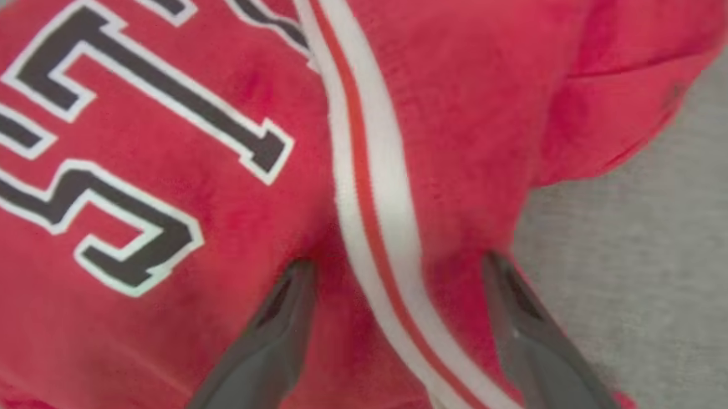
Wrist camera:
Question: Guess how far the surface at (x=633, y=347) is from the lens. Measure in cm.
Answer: ~12.7 cm.

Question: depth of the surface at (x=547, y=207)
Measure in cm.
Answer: ~13.9 cm.

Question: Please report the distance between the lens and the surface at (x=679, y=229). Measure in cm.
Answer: ~13.0 cm.

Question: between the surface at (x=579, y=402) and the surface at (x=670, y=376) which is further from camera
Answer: The surface at (x=670, y=376).

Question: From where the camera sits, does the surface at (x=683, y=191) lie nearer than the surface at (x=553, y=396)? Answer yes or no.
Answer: No.

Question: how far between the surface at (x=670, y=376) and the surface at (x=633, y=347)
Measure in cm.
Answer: ~1.5 cm.

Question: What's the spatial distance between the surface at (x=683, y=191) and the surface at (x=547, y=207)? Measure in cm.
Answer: ~4.8 cm.

